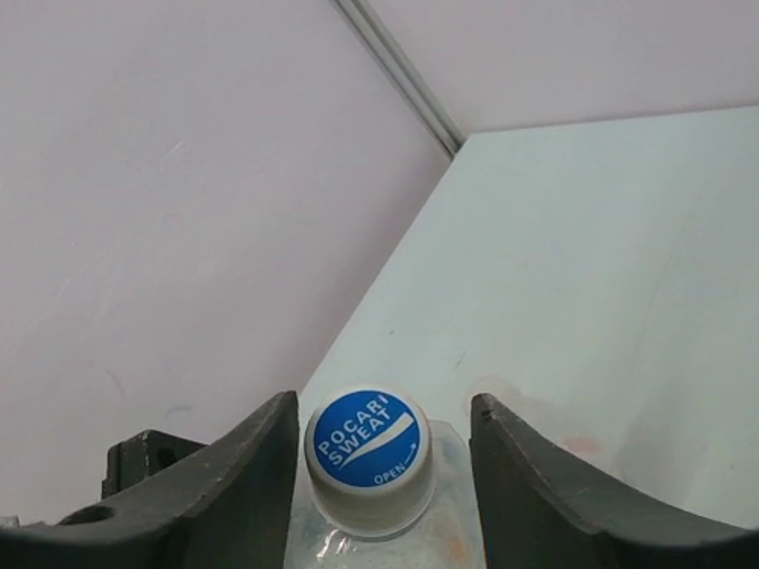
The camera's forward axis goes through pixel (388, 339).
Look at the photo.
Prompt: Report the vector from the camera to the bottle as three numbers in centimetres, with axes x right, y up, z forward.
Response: (0.0, -6.7, 18.2)

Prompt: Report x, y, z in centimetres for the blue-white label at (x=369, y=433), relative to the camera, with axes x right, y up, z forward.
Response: (-0.5, -2.4, 15.4)

